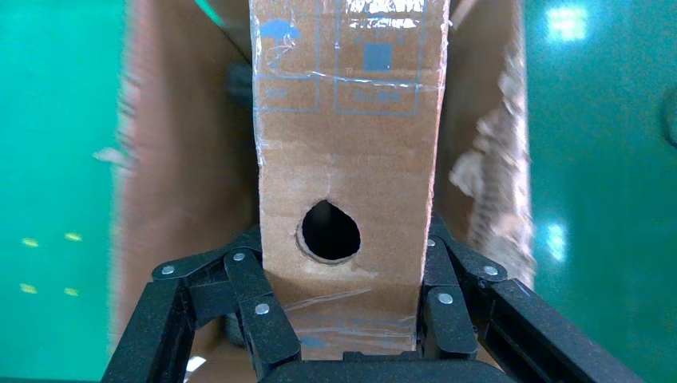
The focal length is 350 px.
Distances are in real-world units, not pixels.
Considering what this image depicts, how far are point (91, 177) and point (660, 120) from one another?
2.419 feet

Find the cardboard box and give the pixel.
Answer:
(348, 152)

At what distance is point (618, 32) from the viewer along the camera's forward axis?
1.395 feet

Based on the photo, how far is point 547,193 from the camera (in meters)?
0.44

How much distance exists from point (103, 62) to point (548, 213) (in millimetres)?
609

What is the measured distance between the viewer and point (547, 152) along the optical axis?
17.26 inches

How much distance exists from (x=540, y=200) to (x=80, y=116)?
2.003 ft

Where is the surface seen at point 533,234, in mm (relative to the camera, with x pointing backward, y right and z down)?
(-446, 248, 51)

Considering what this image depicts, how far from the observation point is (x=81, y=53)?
45.1cm

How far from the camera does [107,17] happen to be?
0.45m

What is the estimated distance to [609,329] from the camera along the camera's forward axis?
0.45m

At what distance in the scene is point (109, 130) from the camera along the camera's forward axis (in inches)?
17.98

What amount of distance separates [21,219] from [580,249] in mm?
746

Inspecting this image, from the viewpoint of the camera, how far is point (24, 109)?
458 millimetres

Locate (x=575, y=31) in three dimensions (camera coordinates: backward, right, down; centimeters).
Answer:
(-42.6, 29.0, -20.3)
